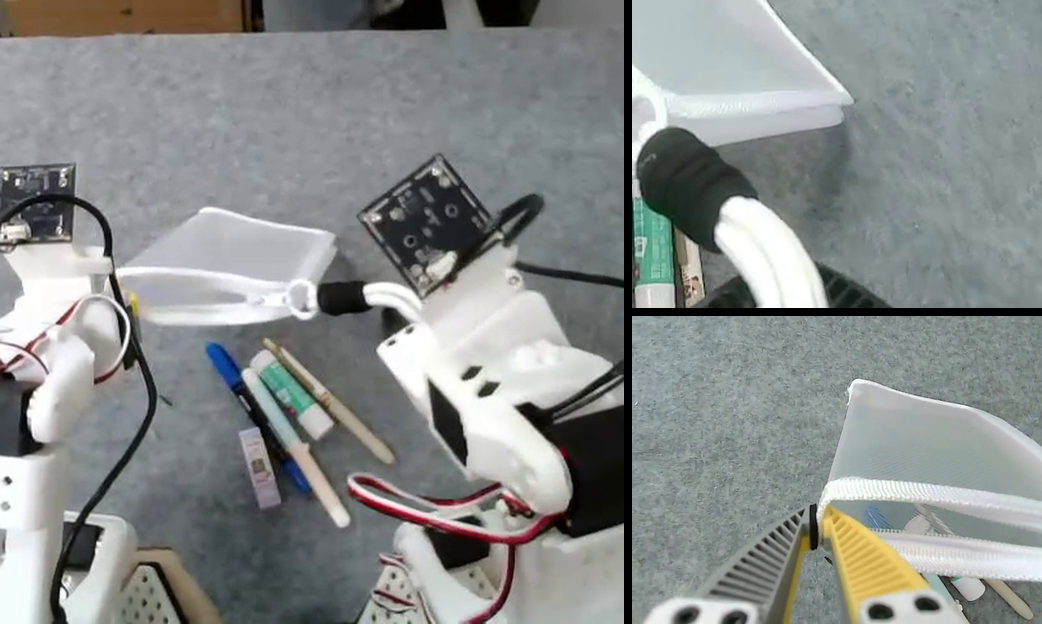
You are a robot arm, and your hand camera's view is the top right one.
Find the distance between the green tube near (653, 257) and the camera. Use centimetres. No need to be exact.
Estimated at 29 centimetres.
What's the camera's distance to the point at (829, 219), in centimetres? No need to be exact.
Somewhere near 34 centimetres.
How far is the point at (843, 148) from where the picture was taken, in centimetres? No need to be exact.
Close to 35 centimetres.
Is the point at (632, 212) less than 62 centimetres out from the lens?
yes
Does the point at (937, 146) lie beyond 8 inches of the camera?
yes
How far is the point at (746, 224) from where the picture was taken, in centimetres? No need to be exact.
I'd estimate 13 centimetres.
